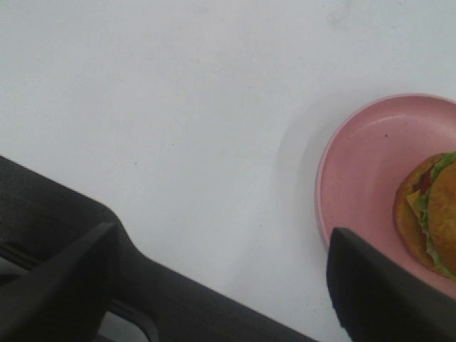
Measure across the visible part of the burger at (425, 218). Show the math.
Actual span ≈ 8.9 cm
Endpoints: (425, 160), (425, 266)
Apparent span = 266 − 160 = 106 px
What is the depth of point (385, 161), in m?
0.337
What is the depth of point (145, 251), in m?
0.309
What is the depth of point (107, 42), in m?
0.365
